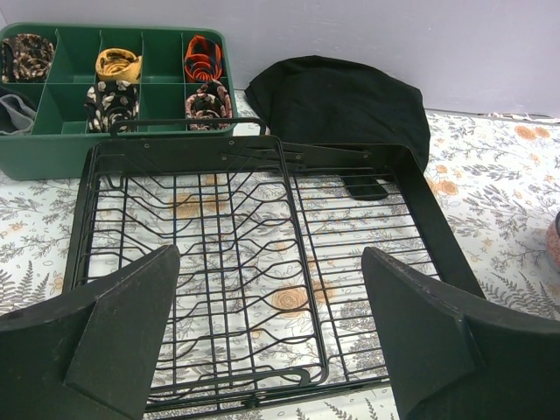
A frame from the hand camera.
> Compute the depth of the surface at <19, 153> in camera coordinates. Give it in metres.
~0.385 metres
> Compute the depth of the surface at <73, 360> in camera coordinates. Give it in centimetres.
~7.4 centimetres
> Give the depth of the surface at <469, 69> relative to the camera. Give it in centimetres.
~60.7 centimetres
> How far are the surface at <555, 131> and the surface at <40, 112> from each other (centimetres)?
~86.4 centimetres
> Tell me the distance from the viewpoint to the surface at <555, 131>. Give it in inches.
~25.7 inches
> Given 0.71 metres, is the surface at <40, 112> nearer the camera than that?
yes
